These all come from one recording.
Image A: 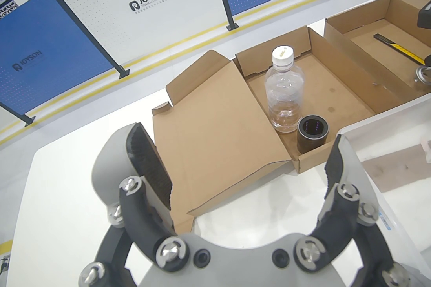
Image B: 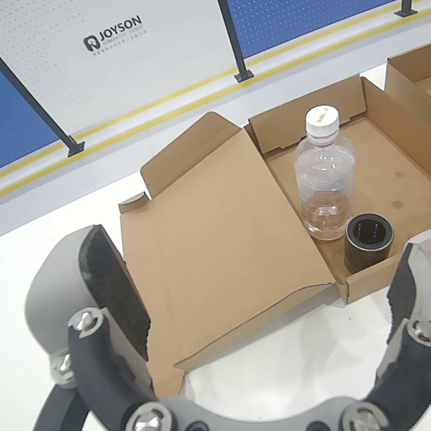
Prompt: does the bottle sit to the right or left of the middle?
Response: right

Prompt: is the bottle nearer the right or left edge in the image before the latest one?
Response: right

